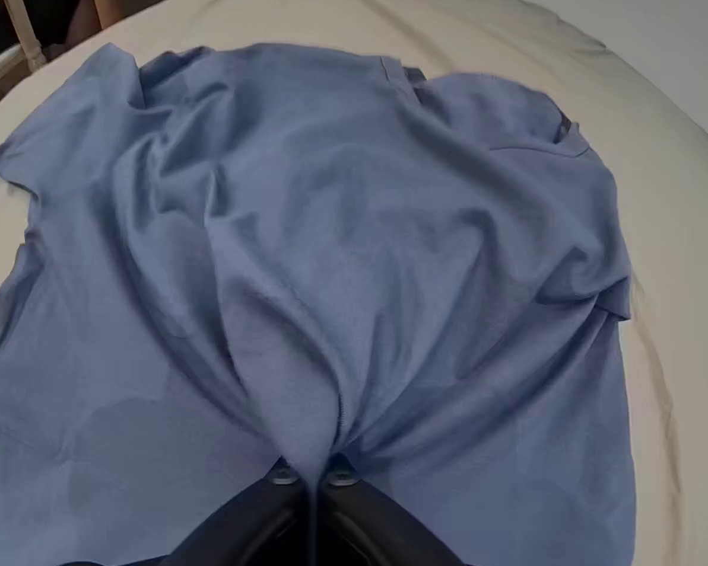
Estimate the camera's range to pixel [69, 169].
A) 25.1cm B) 14.7cm C) 8.6cm D) 42.9cm
Answer: B)
distance from camera to pixel [253, 520]?
A) 1.0cm B) 1.9cm C) 6.2cm D) 3.4cm
Answer: C)
Is it more than 20cm from the camera to pixel [380, 206]?
A) No B) Yes
Answer: A)
Which sits in front relative to the camera, pixel [298, 167] or pixel [428, 357]?
A) pixel [298, 167] B) pixel [428, 357]
Answer: B)
